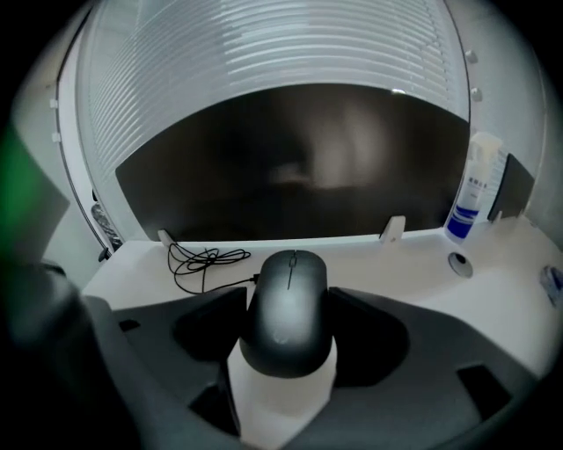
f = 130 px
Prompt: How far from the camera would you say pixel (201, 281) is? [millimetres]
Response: 210

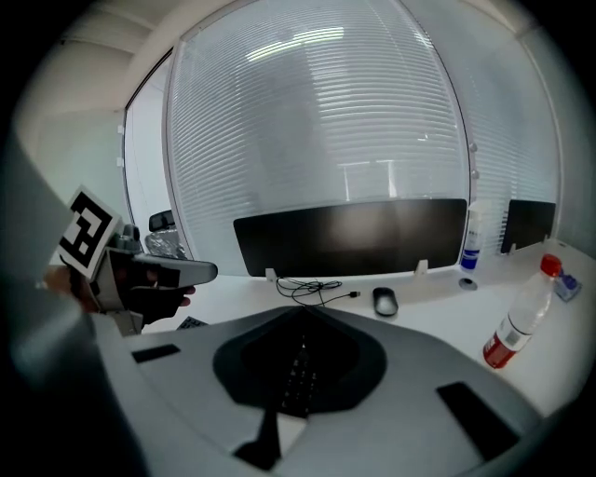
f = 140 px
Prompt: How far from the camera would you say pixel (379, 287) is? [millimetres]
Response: 393

